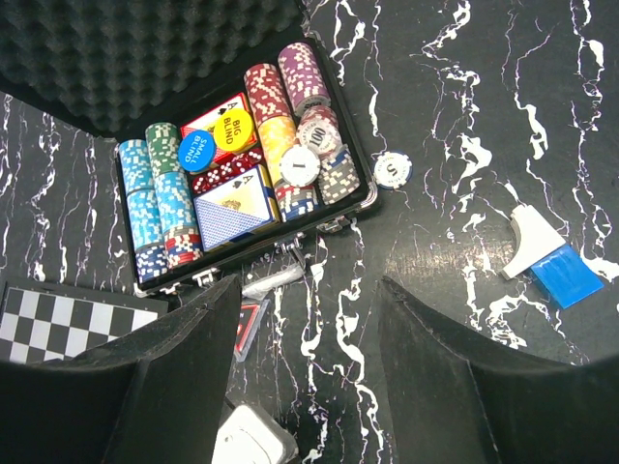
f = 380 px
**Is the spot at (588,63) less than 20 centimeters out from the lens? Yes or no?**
no

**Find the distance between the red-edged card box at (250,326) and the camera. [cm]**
The red-edged card box at (250,326) sits 40.1 centimeters from the camera.

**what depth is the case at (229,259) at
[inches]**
The range from the camera to the case at (229,259) is 15.5 inches.

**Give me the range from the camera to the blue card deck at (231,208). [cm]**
The distance from the camera to the blue card deck at (231,208) is 40.5 centimeters.

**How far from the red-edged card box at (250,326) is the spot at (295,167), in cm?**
In the real scene, the spot at (295,167) and the red-edged card box at (250,326) are separated by 17.3 centimeters, point to point.

